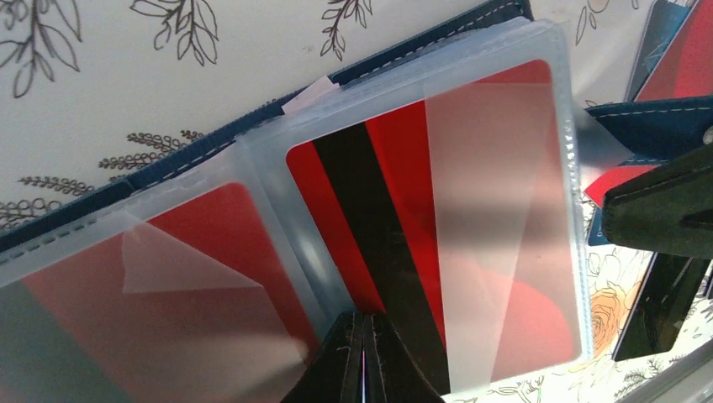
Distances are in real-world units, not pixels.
direct distance the spot at pixel (581, 293)–the spot at pixel (689, 213) - 0.035m
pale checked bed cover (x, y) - pale checked bed cover not found
